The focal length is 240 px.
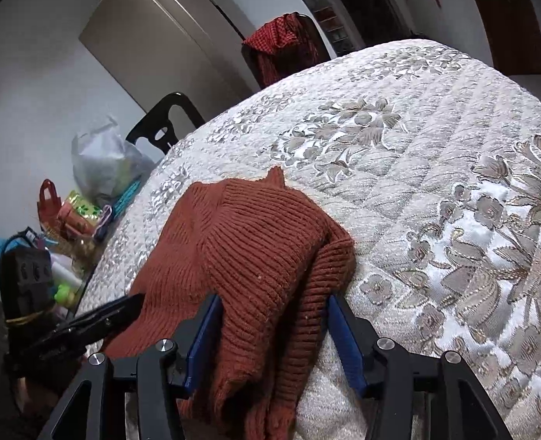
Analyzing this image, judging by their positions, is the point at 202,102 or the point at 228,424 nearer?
the point at 228,424

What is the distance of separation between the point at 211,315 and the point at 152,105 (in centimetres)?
146.9

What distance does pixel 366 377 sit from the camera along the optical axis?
63mm

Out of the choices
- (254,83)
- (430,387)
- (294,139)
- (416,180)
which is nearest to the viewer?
(430,387)

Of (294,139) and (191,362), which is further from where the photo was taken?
(294,139)

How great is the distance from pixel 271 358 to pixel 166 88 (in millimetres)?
1398

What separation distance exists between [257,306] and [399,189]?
11.9cm

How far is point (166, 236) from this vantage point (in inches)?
8.74

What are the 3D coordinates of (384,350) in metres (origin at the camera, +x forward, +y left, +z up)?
(0.069, -0.041, -0.046)

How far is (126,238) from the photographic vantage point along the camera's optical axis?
0.427 metres

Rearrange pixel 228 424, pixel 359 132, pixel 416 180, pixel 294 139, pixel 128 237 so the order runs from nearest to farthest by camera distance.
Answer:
pixel 228 424, pixel 416 180, pixel 359 132, pixel 294 139, pixel 128 237

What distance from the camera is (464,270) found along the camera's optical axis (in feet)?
0.293

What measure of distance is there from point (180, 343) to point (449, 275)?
0.127 m

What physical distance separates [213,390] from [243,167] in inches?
10.28

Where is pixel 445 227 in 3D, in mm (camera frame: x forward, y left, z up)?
(110, -99, -2)

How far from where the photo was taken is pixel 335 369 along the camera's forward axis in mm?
98

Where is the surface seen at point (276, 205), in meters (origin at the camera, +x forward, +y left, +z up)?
(0.153, -0.004, 0.009)

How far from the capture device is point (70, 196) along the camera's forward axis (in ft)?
2.525

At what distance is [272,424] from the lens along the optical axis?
82 millimetres

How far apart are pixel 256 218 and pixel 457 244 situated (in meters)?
0.121

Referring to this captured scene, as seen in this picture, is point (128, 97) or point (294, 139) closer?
point (294, 139)

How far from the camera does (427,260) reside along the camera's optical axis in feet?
0.348

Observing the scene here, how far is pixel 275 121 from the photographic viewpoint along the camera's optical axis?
359 mm
